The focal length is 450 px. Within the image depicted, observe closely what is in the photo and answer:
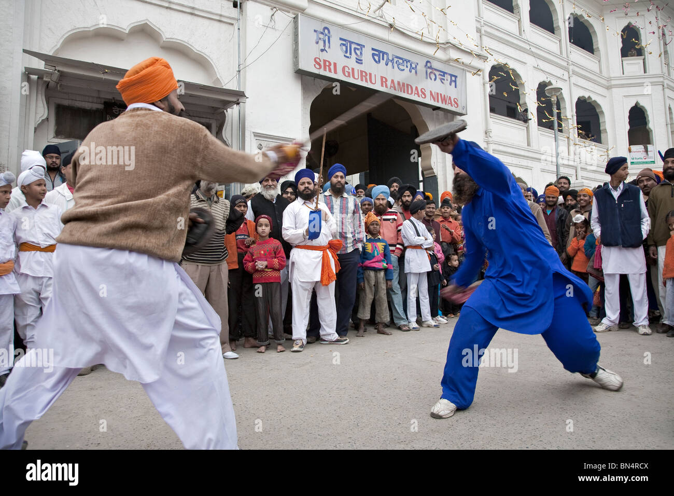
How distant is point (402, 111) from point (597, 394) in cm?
1200

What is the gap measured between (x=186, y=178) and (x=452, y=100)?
1147 centimetres

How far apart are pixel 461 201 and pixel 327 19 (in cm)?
828

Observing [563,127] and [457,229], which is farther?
[563,127]

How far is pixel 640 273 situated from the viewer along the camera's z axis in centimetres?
607

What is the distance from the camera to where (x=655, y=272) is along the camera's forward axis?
6.46 meters

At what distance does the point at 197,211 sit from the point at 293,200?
4622 mm

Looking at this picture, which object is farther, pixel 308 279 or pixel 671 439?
pixel 308 279

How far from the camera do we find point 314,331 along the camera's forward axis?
19.5 ft

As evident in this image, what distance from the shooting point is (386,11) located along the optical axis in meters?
11.2

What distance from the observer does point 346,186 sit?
24.5ft

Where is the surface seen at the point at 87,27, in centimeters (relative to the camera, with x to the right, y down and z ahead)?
(-411, -364, 739)

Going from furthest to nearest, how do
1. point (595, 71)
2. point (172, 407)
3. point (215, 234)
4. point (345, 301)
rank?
point (595, 71) → point (345, 301) → point (215, 234) → point (172, 407)

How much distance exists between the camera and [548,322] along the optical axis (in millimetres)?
3023

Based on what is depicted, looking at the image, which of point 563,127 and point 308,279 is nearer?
point 308,279

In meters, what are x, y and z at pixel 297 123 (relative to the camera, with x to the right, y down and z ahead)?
(-0.83, -2.63, 9.48)

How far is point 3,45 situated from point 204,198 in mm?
4473

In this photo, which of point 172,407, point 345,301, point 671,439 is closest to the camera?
point 172,407

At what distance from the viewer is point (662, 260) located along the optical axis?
6121 mm

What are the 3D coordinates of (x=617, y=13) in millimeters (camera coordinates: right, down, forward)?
(12132, -10157, 19391)

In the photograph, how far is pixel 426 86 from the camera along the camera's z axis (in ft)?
37.7

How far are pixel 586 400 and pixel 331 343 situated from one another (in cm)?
313

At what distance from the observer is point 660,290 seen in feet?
20.4
